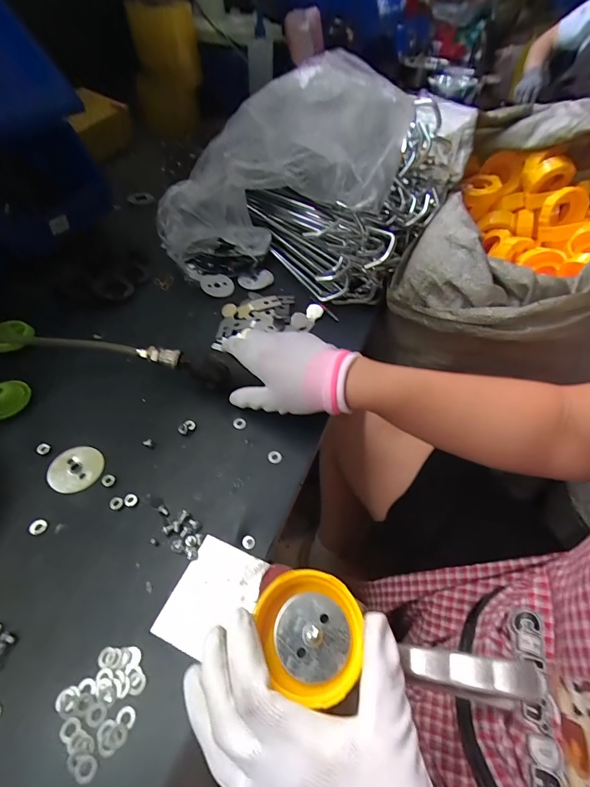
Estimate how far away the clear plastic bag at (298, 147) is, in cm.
48.4
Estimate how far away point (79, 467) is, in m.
0.337
